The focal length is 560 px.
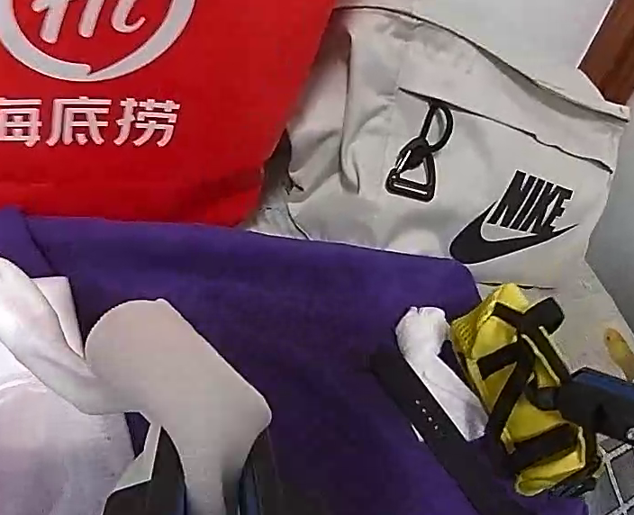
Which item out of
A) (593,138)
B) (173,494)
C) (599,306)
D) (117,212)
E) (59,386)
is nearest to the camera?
(173,494)

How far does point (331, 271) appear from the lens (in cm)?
33.5

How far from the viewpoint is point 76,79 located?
8.58 inches

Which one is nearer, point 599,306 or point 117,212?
point 117,212

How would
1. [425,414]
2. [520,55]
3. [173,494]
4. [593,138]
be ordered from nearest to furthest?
[173,494]
[425,414]
[520,55]
[593,138]

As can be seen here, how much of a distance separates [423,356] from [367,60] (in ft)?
0.59

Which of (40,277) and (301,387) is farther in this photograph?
(301,387)

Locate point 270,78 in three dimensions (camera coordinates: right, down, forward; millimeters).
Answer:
(-21, -89, 264)

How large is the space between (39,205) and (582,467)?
29.4 cm

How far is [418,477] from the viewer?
28.1 cm

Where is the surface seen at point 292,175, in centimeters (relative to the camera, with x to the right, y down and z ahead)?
(-1.6, -5.6, 37.2)

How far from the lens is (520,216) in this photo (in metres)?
0.39

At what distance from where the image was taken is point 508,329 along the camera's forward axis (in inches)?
10.06

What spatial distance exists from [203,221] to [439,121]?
6.35 inches

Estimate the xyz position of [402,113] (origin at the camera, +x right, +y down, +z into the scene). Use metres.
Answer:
(0.055, -0.090, 0.338)

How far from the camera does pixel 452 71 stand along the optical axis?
0.33m

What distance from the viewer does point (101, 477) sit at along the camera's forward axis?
186 mm

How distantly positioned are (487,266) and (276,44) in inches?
9.22

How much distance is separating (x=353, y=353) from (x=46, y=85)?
0.723ft

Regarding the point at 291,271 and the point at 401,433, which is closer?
the point at 401,433

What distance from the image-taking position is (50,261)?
25.8 centimetres

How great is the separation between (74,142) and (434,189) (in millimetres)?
217

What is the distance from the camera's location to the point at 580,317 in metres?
0.48
